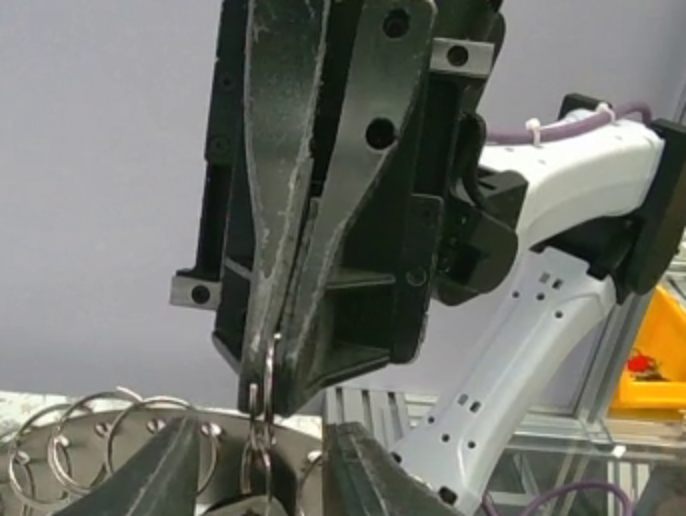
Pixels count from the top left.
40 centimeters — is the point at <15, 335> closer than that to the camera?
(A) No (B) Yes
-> A
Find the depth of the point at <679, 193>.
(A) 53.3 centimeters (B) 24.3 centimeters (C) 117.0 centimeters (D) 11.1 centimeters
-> A
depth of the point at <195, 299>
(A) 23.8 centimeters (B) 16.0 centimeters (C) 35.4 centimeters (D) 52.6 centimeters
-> A
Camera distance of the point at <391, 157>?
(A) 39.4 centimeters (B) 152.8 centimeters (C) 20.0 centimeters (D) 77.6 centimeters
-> C
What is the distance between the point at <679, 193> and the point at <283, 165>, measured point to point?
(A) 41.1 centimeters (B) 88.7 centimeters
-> A
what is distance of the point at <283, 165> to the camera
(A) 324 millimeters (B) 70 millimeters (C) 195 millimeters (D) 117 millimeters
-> C
